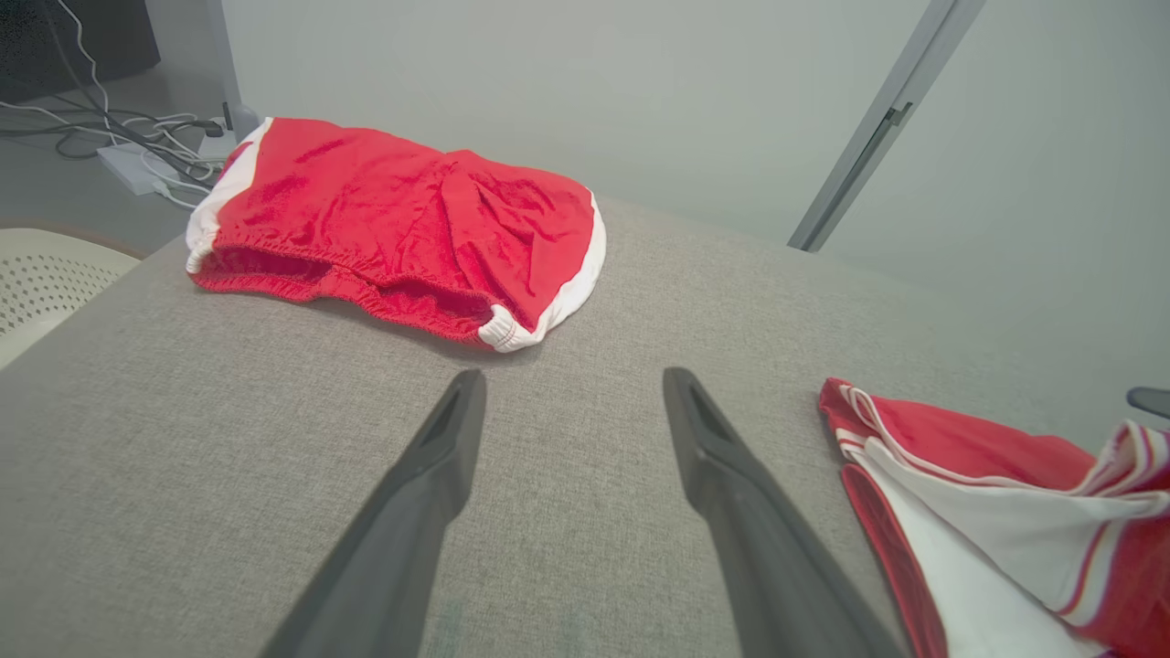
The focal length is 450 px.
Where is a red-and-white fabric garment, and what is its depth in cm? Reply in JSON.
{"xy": [452, 238], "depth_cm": 31.0}
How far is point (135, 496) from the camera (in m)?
0.175
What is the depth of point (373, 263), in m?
0.278
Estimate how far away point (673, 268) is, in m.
0.369
